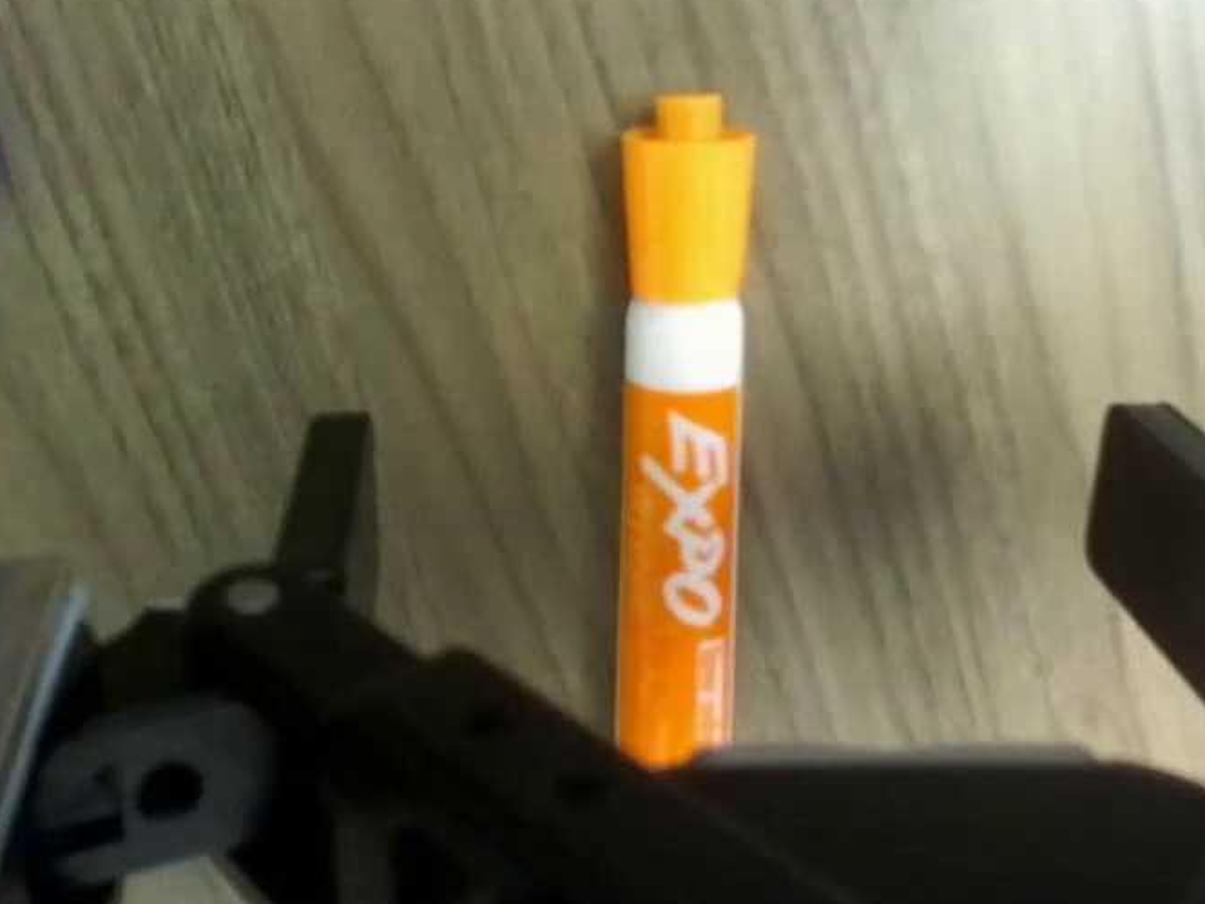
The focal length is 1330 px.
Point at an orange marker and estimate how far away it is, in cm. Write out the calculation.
Pixel: (685, 154)
Opposite edges: (625, 429), (740, 431)
Span in pixels = sqrt((740 - 625)**2 + (431 - 429)**2) = 115 px
Physical span ~ 1.8 cm
Distance from the camera = focal length * physical span / span in pixels = 1330 * 1.8 / 115 = 20.8 cm
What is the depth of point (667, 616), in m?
0.212
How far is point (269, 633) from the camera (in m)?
0.109
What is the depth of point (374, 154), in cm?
20.9
